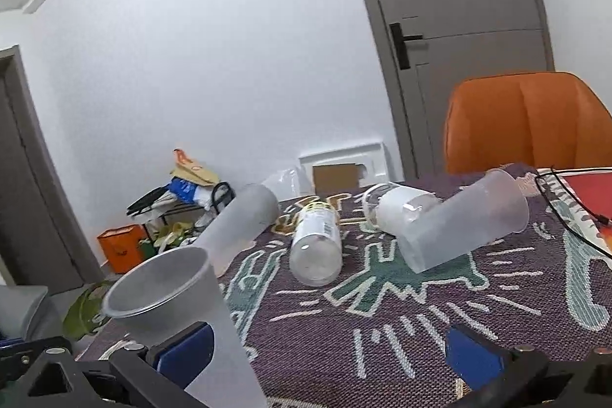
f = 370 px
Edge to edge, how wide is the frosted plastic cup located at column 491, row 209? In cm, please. 6.2 centimeters
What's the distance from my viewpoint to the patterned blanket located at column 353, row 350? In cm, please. 32.1 centimeters
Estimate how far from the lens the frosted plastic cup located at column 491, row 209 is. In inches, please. 14.7 inches
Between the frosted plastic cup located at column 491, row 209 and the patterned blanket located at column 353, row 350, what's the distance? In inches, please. 8.4 inches
